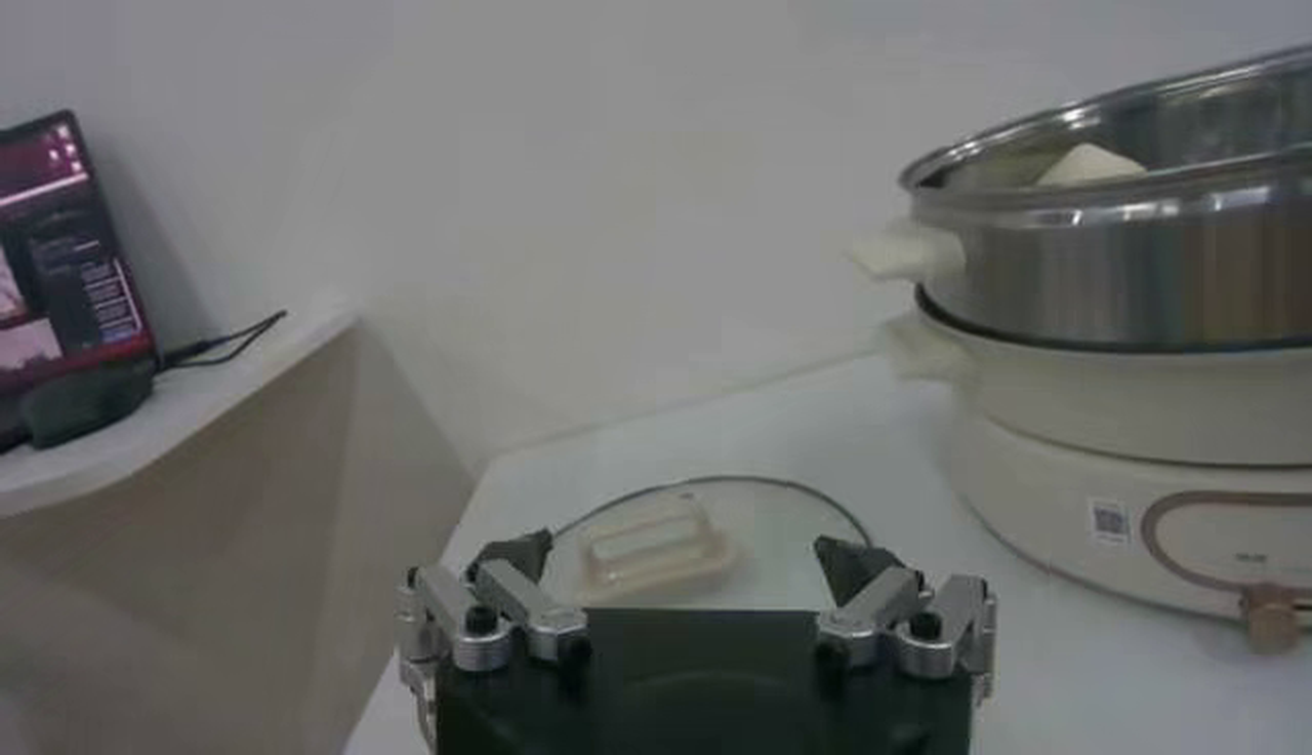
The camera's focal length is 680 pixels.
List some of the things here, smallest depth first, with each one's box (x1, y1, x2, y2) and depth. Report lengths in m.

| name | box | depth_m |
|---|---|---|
| white electric cooker | [853, 45, 1312, 652] | 0.275 |
| white food piece | [1037, 144, 1146, 187] | 0.424 |
| monitor | [0, 111, 154, 394] | 0.656 |

